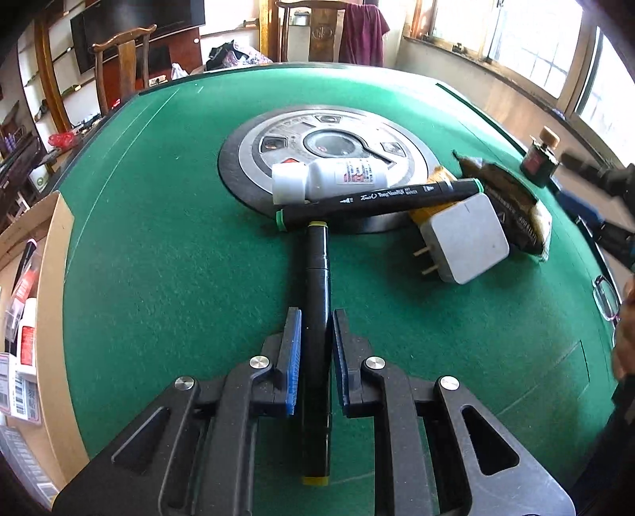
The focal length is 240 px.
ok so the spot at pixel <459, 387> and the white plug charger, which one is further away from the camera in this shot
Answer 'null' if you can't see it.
The white plug charger.

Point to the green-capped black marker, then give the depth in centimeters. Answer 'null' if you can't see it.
<381, 198>, 14.5 centimeters

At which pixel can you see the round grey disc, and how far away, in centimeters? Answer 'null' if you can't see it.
<278, 131>, 24.3 centimeters

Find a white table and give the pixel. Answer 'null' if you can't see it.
null

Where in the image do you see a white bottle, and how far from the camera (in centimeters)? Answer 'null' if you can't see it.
<329, 179>, 15.0 centimeters

